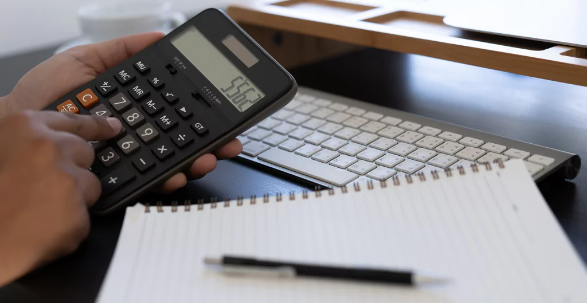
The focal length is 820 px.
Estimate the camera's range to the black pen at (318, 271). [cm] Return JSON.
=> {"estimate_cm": 43.8}
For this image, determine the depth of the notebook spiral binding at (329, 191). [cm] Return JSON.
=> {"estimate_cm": 49.9}
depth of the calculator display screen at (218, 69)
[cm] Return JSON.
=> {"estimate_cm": 58.3}
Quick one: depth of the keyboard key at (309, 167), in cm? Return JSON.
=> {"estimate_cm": 56.2}
